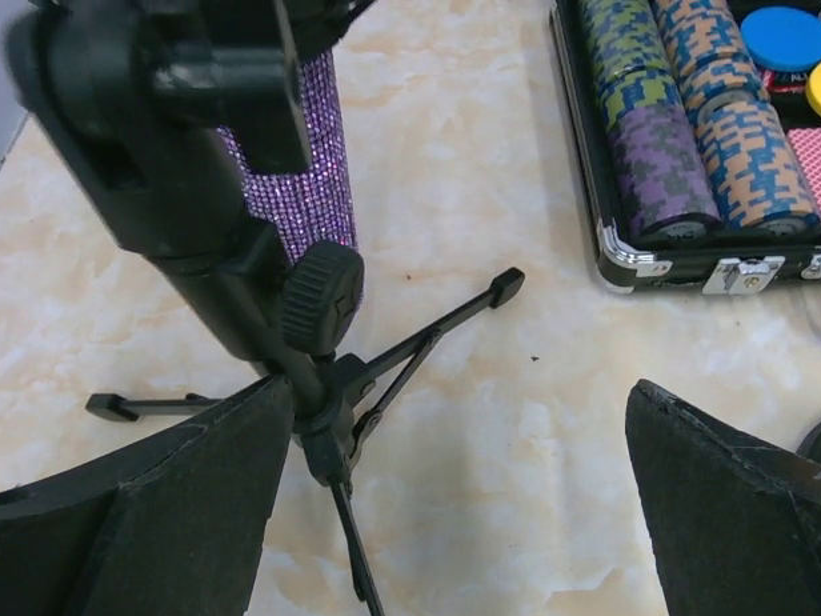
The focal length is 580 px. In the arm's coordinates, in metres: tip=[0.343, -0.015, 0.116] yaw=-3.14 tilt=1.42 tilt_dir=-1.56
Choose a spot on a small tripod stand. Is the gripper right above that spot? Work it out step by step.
Small tripod stand: pixel (151, 103)
Where the gripper would land: (459, 495)
Offset right in the picture ≈ -0.036 m
Offset up in the picture ≈ 0.000 m
Picture right, in the arm's axes = (cos(yaw), sin(yaw)) = (cos(-3.14), sin(-3.14)) = (-1.000, -0.002)
Picture up, in the arm's axes = (-sin(yaw), cos(yaw)) = (0.002, -1.000)
Move = offset right × picture right + offset up × picture up = -0.036 × (-1.000, -0.002) + 0.000 × (0.002, -1.000) = (0.036, 0.000) m
New position = tip + move = (0.343, -0.015) + (0.036, 0.000) = (0.379, -0.015) m
Distance to move = √(0.036² + 0.000²) = 0.036 m
Lined up (within 0.02 m)? 0.036 ≥ 0.02, so no
